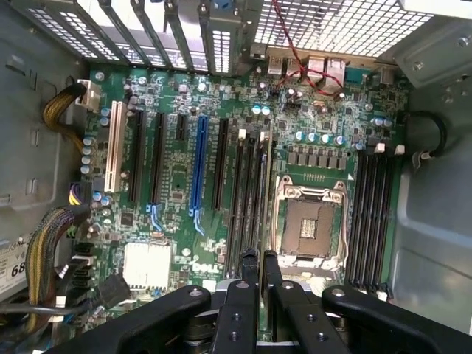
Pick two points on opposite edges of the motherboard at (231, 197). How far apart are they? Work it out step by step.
Actual size ≈ 26.4 cm
Opposite edges: (90, 196), (355, 199)
Size in pixels = √((355 − 90)² + (199 − 196)²) = 265 px
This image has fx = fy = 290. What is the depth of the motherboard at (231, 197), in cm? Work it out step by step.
Distance = focal length × actual size ÷ size in pixels = 290 × 26.4 ÷ 265 = 28.9 cm
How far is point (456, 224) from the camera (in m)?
0.224
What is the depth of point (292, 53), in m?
0.261
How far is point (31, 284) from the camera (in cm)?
20.7
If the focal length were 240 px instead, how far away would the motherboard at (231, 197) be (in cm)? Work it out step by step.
Distance = focal length × actual size ÷ size in pixels = 240 × 26.4 ÷ 265 = 23.9 cm
